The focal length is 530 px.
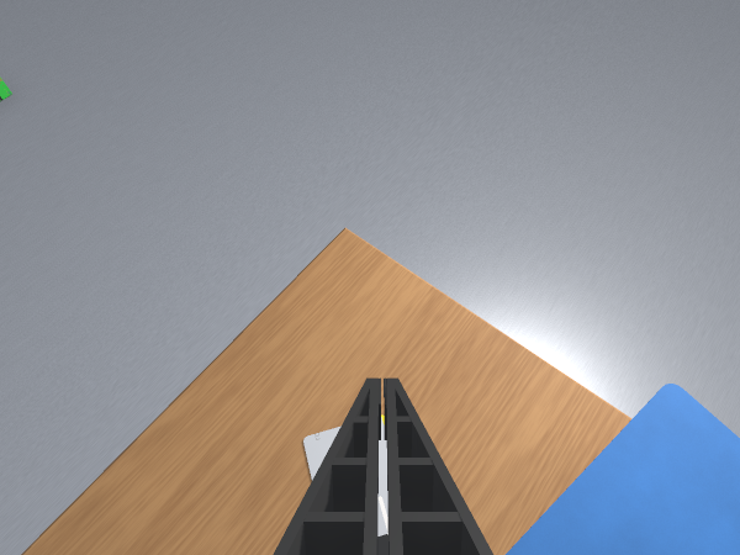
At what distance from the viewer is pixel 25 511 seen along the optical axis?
965mm

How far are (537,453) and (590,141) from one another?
1292mm

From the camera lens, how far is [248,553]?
301 millimetres

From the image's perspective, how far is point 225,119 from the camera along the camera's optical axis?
1450mm

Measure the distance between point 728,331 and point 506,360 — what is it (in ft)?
3.46

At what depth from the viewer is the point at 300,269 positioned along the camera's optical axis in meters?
1.22

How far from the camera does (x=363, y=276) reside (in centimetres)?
39.1

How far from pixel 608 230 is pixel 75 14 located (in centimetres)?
171.2

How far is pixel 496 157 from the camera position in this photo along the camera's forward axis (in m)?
1.39

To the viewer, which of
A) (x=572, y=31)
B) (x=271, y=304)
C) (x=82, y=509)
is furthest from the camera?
(x=572, y=31)

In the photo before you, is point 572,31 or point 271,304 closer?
point 271,304

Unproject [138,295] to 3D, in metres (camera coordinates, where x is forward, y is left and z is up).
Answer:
(1.182, 0.515, -0.040)

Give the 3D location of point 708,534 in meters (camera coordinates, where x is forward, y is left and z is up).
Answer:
(0.307, -0.199, -0.151)

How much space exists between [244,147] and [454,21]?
80.8 cm

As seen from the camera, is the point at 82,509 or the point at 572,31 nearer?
the point at 82,509

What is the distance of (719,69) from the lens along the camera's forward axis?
5.152 feet

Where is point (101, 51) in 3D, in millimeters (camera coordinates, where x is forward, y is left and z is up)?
(1583, 801, 676)

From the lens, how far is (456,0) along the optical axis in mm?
1723

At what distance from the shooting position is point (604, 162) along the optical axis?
1.39m

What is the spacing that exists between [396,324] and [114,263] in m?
1.05

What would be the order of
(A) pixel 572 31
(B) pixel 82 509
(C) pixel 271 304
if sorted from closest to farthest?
(B) pixel 82 509
(C) pixel 271 304
(A) pixel 572 31

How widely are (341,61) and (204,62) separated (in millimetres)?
404
